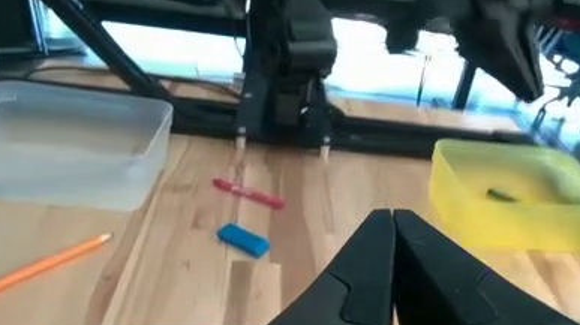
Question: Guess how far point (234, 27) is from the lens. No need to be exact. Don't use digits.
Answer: ninety-four centimetres

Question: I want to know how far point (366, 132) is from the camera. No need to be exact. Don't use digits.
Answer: sixty-seven centimetres

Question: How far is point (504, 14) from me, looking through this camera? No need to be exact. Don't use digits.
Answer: thirty-five centimetres

